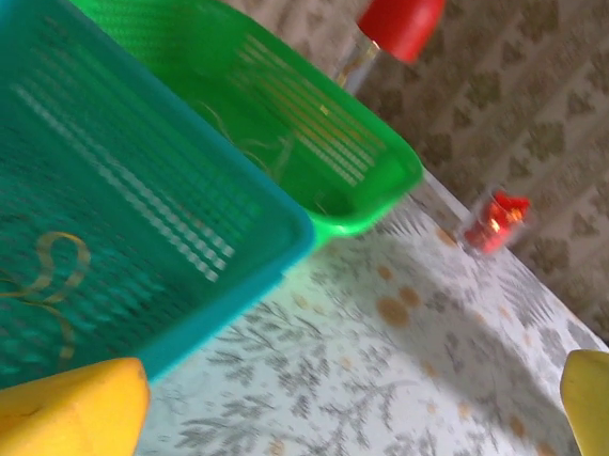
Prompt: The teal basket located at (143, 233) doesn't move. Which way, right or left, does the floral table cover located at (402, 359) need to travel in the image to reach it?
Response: left

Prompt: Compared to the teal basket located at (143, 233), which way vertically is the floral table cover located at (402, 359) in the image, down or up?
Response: down

